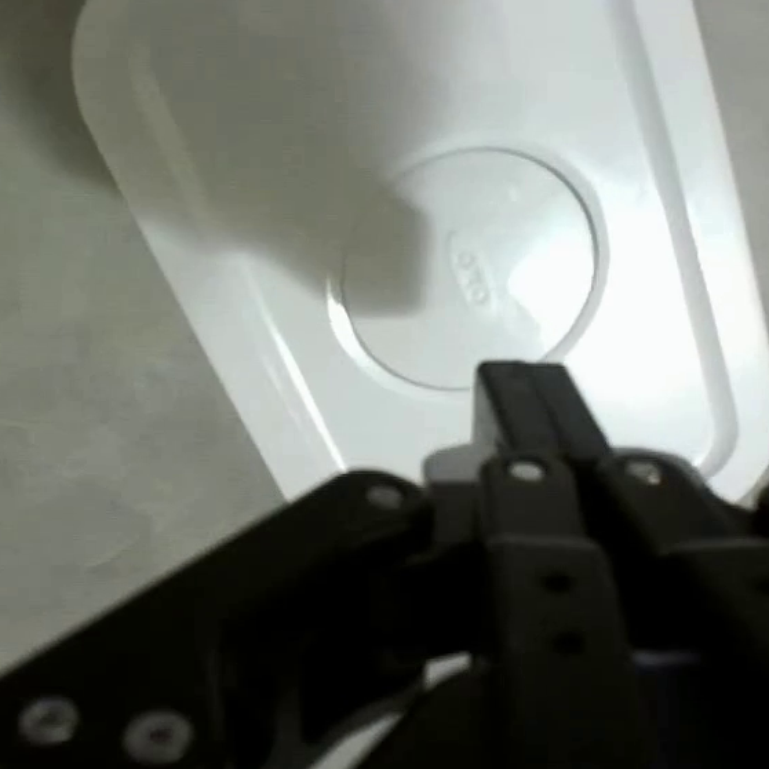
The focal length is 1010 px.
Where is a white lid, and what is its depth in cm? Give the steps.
Pixel: (433, 127)
Opposite edges: (156, 257), (720, 122)
Size in the image = √((720 − 156)² + (257 − 122)²) = 580 px
Actual size ≈ 10.9 cm
Distance = focal length × actual size ÷ size in the image = 1010 × 10.9 ÷ 580 = 19.0 cm
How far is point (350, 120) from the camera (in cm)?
18.3
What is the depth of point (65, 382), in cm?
38.3
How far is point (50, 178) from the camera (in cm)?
34.8
